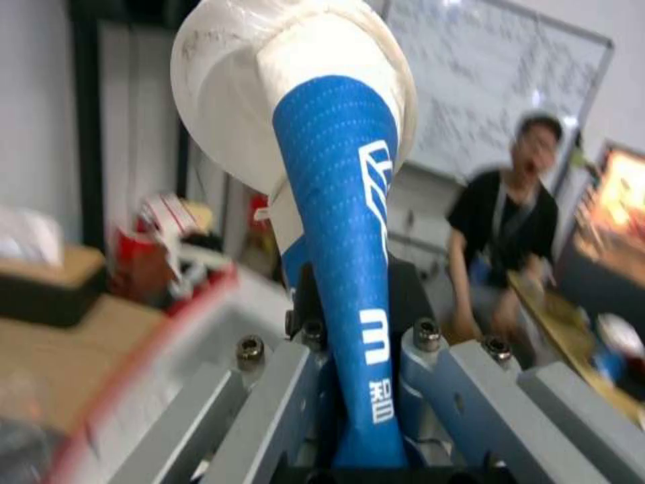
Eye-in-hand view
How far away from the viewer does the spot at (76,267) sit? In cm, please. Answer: 64.1 cm
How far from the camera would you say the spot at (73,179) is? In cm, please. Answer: 75.9 cm
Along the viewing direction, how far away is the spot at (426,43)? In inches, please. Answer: 85.6 in
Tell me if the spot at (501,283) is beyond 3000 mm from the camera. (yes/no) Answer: No
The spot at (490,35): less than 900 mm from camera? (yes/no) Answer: No
